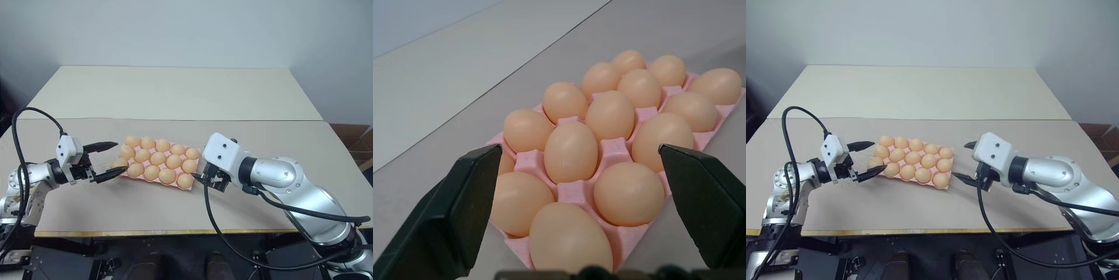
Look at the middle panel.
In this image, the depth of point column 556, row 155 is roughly 6.0 in.
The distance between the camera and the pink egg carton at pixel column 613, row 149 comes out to 6.3 in.
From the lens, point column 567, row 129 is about 6.4 in away.
